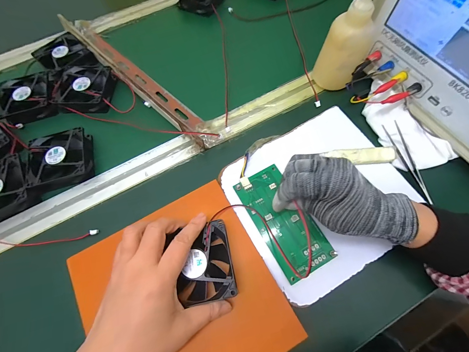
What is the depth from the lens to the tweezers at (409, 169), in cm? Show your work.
Opposite edges: (394, 121), (432, 204)
Physical size across the line of sight ≈ 12.3 cm
Size in the image = √((432 - 394)² + (204 - 121)²) = 91 px
Focal length ≈ 230 px
Distance from the camera = focal length × physical size / size in the image = 230 × 12.3 / 91 = 31.1 cm
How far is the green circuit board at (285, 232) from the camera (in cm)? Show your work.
Opposite edges: (254, 174), (315, 270)
Physical size across the line of sight ≈ 14.1 cm
Size in the image = √((315 - 254)² + (270 - 174)²) = 114 px
Distance from the camera = focal length × physical size / size in the image = 230 × 14.1 / 114 = 28.4 cm
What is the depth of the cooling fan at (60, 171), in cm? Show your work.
Opposite edges: (27, 161), (94, 161)
Physical size across the line of sight ≈ 9.7 cm
Size in the image = 94 - 27 = 67 px
Distance from the camera = focal length × physical size / size in the image = 230 × 9.7 / 67 = 33.3 cm
